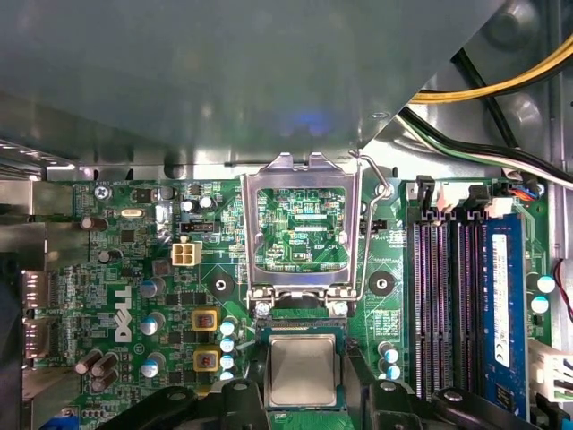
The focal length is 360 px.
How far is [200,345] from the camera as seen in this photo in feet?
0.538

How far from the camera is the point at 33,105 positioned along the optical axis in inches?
3.59

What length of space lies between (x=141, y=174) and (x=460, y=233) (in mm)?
156

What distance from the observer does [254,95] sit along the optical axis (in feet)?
0.283

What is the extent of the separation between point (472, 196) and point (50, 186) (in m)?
0.183

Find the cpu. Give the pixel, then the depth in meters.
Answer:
(303, 373), 0.156 meters

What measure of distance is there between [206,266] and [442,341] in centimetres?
11.5

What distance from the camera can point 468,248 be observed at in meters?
0.162

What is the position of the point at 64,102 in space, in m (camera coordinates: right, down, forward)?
(-0.057, -0.030, 0.089)

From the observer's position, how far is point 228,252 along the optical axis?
0.167 meters

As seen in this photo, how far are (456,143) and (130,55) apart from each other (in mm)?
146

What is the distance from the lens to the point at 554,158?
17.6cm

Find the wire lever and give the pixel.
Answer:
(366, 235)

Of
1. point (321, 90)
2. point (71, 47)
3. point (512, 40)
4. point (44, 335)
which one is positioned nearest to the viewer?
point (71, 47)

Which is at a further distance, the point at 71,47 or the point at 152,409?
the point at 152,409

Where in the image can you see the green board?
(135, 287)

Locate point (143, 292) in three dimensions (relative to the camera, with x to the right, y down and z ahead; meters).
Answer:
(-0.064, 0.033, 0.158)

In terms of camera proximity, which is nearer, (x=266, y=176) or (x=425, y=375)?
(x=266, y=176)

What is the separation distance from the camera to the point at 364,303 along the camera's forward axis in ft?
0.546

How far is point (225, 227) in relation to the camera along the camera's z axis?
168 mm
